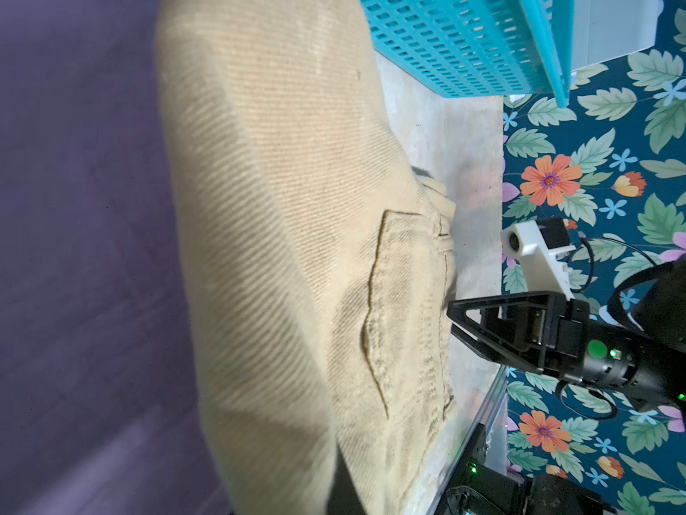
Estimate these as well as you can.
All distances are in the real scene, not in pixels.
The straight-line distance between the spot at pixel <10, 282> and the spot at pixel <366, 166> is 5 inches.
When the spot at pixel <124, 425> and the spot at pixel <479, 174> are compared by distance to the camera, the closer is the spot at pixel <124, 425>.
The camera is separated from the spot at pixel <112, 86> by 4 inches.
distance from the spot at pixel <528, 433> to the spot at pixel <592, 218> is roughly 19 inches
The distance from the camera to the spot at pixel <10, 282> is 3 inches.
